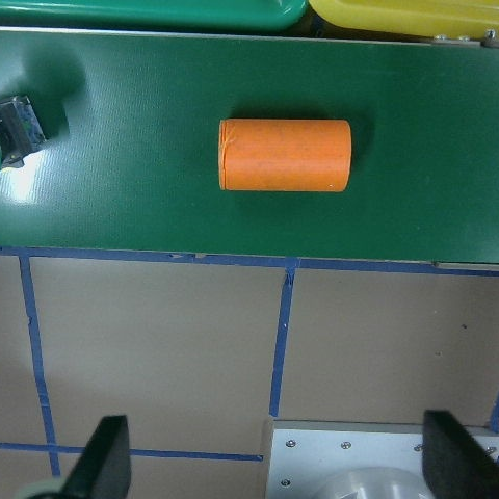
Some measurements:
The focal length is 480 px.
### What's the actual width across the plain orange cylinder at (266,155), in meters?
0.043 m wide.

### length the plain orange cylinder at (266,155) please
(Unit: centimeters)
Estimated 7.8 cm.

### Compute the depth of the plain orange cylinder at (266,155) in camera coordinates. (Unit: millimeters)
The plain orange cylinder at (266,155) sits about 286 mm away.

